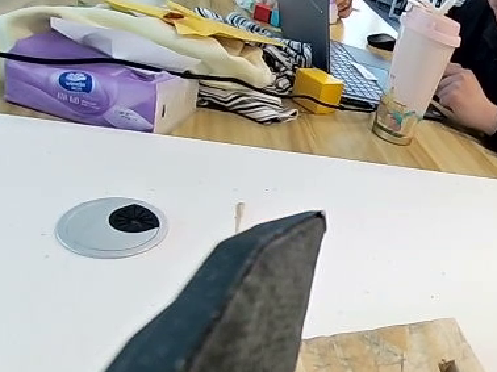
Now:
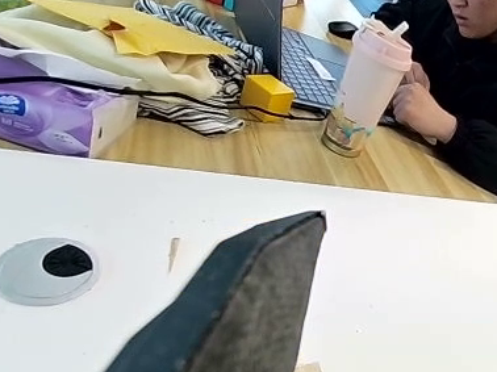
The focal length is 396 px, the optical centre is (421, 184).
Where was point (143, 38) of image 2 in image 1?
[201, 24]
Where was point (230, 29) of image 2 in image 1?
[278, 36]
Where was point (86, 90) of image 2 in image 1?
[149, 71]
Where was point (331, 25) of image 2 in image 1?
[370, 38]
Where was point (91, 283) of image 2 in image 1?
[158, 239]
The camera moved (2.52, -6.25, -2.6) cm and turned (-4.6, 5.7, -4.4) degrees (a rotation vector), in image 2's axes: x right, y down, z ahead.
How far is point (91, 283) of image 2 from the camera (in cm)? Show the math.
Match in image 1: (158, 239)
Lens distortion: small
Corrected for the turn = (158, 239) rotated by (4.6, -5.7, 4.4) degrees = (96, 187)
Disparity in y = 187 - 283 = -96 px
Pixels from centre = 187 - 184 = 3 px
Depth = (focal length * move down - pixels from centre * move ahead) / disparity = (396 * (-6.25) - 3 * (-2.6)) / (-96) = (-2475 - (-7.8)) / (-96) = -2467.2 / (-96) = 25.7 cm
